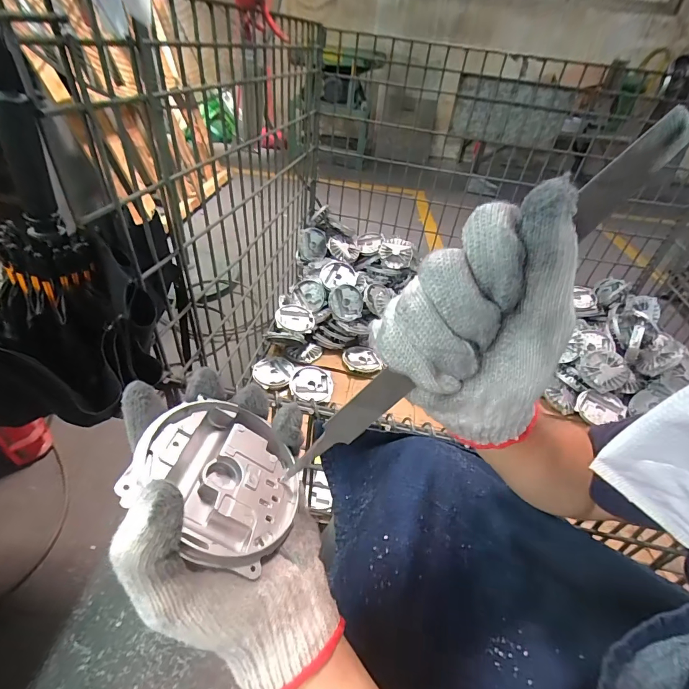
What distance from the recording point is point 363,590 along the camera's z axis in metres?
0.301

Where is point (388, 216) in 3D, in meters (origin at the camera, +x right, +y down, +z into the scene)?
(0.154, -0.443, 1.298)

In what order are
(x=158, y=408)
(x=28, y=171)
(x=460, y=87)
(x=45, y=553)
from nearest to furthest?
(x=158, y=408) < (x=28, y=171) < (x=45, y=553) < (x=460, y=87)

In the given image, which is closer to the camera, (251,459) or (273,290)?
(251,459)

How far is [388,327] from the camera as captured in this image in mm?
208

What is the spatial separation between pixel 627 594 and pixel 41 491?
42.75 inches

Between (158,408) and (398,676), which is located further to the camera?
(398,676)

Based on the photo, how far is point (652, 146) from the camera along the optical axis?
0.182 metres

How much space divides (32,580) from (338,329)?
0.857 metres

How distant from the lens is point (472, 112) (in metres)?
1.039

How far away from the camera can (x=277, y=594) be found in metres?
0.213

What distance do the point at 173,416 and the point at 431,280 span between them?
0.613 feet

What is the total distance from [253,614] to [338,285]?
0.988m

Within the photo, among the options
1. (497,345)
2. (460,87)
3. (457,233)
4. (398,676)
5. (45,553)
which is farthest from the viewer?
(457,233)

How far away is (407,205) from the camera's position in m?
1.259

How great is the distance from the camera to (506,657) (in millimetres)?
335

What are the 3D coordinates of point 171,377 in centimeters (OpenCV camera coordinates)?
(-23.4, 4.4, 50.4)

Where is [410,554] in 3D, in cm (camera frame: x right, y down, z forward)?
(5.8, 18.5, 32.8)

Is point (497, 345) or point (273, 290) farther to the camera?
point (273, 290)

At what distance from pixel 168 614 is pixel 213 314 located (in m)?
0.630

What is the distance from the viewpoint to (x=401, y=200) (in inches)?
49.30

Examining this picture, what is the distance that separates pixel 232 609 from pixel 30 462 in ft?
3.221

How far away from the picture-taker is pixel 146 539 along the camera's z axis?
0.582ft
